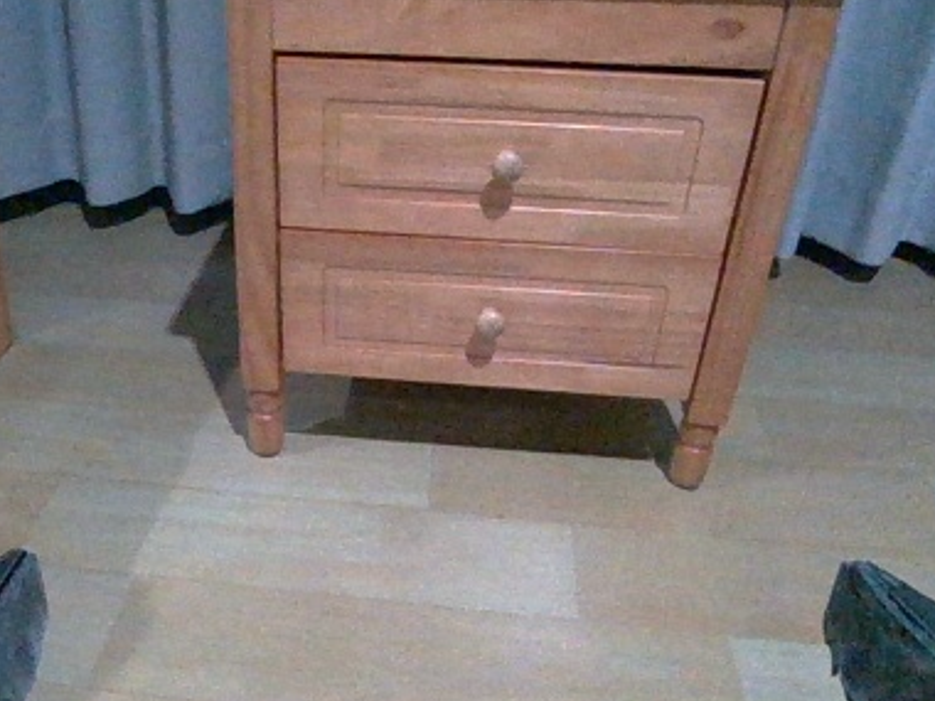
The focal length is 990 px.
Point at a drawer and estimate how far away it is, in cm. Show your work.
Location: (451, 151)
Endpoints: (280, 142), (744, 167)
Size in the image = √((744 − 280)² + (167 − 142)²) = 465 px
Physical size ≈ 36.1 cm
Distance = focal length × physical size ÷ size in the image = 990 × 36.1 ÷ 465 = 76.9 cm
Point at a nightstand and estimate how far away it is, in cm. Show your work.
Location: (527, 109)
Endpoints: (236, 170), (791, 191)
Size in the image = √((791 − 236)² + (191 − 170)²) = 555 px
Physical size ≈ 43.2 cm
Distance = focal length × physical size ÷ size in the image = 990 × 43.2 ÷ 555 = 77.1 cm
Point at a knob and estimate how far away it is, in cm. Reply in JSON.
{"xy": [510, 166], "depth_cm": 77.1}
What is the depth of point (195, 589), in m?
0.833
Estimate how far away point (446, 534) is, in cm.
89.3
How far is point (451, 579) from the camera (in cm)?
84.2
